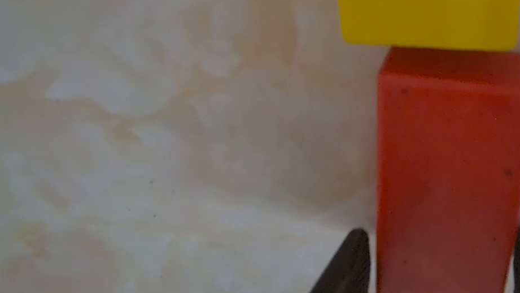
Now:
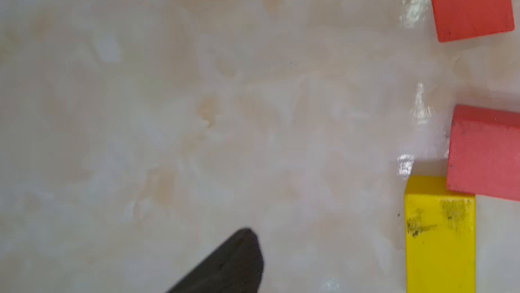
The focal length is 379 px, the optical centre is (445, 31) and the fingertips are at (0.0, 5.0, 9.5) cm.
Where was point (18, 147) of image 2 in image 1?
out of view
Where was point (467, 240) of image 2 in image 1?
out of view
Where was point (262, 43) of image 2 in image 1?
[107, 182]
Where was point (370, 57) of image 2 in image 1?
[279, 239]
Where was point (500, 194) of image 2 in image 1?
out of view
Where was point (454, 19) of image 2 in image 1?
[406, 290]
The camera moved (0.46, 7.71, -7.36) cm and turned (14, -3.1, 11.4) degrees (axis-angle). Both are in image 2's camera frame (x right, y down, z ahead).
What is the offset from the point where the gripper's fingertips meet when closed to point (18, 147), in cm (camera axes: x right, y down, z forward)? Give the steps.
In image 1: out of view, so can't triangulate
Depth by eye ≈ 19.4 cm
Right of the camera ≈ -21.9 cm
Down from the camera ≈ 5.6 cm
Offset = (right, down, depth) - fingertips = (-21.9, 5.6, 19.4) - (0.0, 5.0, 9.5) = (-21.9, 0.6, 9.9) cm
Between the fingers? no
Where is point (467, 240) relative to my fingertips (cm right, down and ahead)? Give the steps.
In image 1: out of view, so can't triangulate
Depth by eye ≈ 15.9 cm
Right of the camera ≈ 1.0 cm
Down from the camera ≈ 8.2 cm
Offset = (right, down, depth) - fingertips = (1.0, 8.2, 15.9) - (0.0, 5.0, 9.5) = (1.0, 3.2, 6.4) cm
Between the fingers? no
